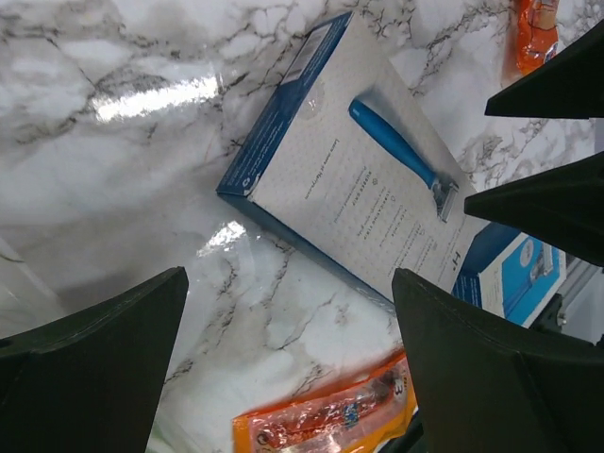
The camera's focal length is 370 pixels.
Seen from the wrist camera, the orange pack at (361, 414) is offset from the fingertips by 1.8 in right.
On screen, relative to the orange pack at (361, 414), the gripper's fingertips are higher.
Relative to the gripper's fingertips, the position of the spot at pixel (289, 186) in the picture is higher.
